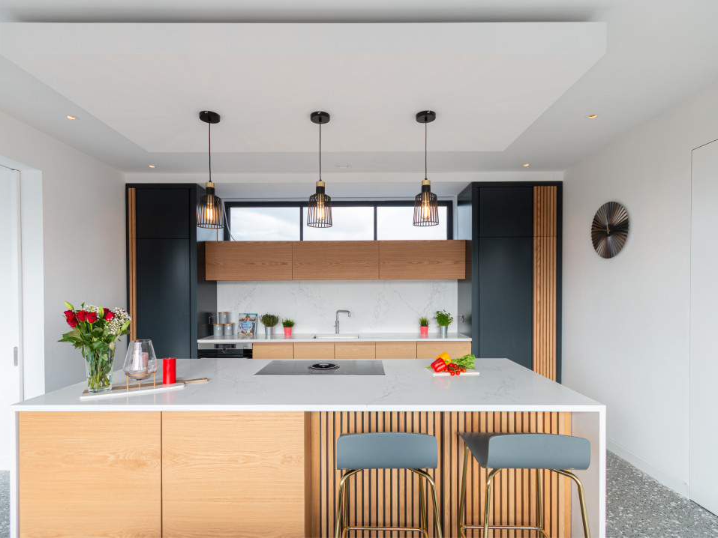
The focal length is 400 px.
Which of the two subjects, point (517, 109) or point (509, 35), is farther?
point (517, 109)

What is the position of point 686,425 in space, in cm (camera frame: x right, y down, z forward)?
(210, 101, 260)

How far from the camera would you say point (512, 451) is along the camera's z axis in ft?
5.28

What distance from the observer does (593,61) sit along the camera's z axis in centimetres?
170

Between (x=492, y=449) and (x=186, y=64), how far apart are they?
6.64ft

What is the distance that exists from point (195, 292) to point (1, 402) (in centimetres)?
171

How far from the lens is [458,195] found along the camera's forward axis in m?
4.80

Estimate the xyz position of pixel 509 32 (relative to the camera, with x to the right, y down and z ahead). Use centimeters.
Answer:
(61, -96, 163)

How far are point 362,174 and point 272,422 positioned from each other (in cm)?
298

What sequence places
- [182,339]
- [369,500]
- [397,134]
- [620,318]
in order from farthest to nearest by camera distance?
[182,339], [620,318], [397,134], [369,500]

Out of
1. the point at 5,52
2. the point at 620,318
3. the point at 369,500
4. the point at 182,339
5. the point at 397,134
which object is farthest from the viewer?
the point at 182,339

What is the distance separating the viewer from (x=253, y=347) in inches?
166

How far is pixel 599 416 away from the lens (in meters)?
1.74

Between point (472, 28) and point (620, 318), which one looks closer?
point (472, 28)

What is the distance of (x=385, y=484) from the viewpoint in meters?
2.08

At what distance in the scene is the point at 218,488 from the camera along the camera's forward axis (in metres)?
1.83

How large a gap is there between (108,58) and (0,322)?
2552 millimetres

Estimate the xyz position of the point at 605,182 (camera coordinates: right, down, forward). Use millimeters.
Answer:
(2109, -743, 3464)

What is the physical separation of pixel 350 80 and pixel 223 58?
551 mm

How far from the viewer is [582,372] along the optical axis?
377 cm

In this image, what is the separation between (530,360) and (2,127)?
4.81 metres

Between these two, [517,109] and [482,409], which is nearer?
[482,409]

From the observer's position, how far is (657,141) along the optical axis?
9.42ft
